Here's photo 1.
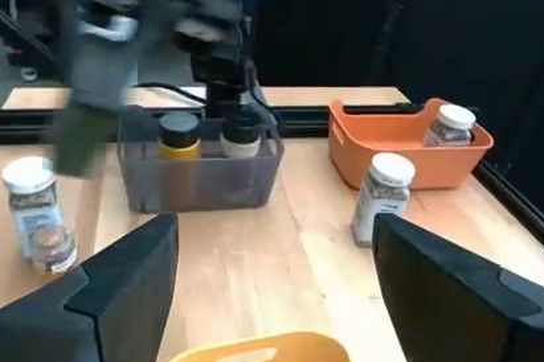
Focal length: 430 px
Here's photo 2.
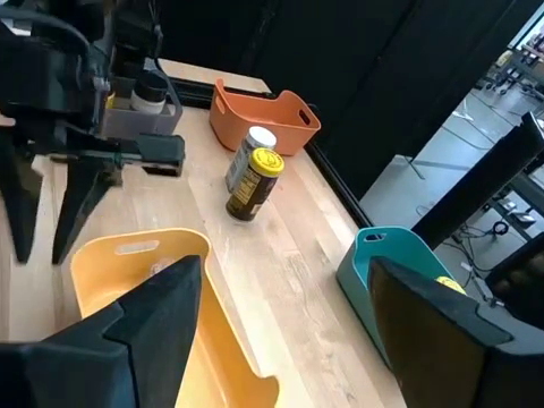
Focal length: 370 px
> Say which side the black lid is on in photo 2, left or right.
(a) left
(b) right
a
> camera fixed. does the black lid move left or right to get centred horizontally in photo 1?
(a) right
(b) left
a
